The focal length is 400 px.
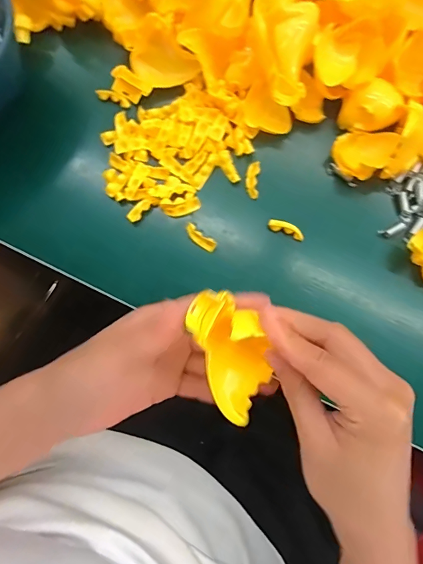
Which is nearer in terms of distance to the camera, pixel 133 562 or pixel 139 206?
pixel 133 562

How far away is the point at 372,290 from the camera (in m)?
0.326

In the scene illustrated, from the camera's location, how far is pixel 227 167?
33.3 centimetres

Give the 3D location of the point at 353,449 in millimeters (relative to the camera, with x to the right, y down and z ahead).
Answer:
(70, 83, 203)

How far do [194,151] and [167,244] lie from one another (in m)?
0.079

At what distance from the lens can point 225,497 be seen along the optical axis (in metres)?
0.363

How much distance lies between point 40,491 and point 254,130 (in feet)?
1.028

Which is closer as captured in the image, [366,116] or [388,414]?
[388,414]

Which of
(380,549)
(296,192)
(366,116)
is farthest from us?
(296,192)

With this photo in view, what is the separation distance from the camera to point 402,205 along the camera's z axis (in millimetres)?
325

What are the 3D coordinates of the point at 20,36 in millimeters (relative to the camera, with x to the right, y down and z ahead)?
(-160, -205, 332)

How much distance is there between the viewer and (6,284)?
17.38 inches

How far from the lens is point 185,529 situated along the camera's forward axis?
1.049 ft

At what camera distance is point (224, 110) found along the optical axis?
1.085 feet

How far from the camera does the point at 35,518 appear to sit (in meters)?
0.262

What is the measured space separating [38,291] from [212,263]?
0.271 meters

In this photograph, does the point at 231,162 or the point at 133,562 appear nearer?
the point at 133,562

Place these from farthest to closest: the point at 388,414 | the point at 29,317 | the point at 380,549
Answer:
the point at 29,317, the point at 380,549, the point at 388,414

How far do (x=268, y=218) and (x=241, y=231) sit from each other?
0.082 ft

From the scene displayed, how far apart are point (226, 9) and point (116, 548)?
388mm

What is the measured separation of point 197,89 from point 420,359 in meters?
0.288

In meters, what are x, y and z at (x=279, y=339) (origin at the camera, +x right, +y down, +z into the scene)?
(0.035, 0.030, 0.212)

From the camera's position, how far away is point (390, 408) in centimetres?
19.3
